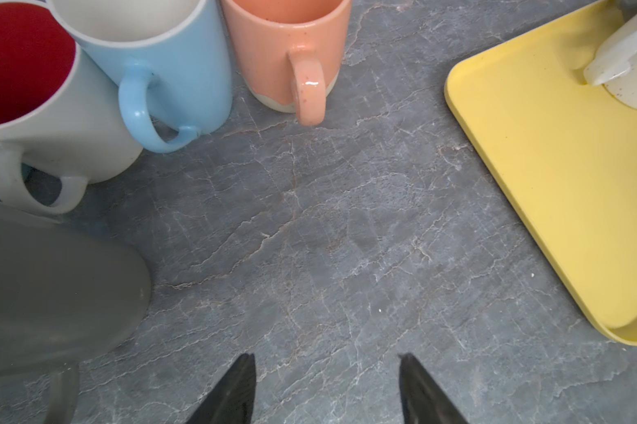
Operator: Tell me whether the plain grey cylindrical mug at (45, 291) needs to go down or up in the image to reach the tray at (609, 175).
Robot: up
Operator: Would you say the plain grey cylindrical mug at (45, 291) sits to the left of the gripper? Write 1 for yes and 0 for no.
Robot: 1
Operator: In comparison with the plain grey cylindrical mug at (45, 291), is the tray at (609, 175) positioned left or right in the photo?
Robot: right
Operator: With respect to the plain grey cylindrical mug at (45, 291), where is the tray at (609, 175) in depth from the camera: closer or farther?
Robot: farther
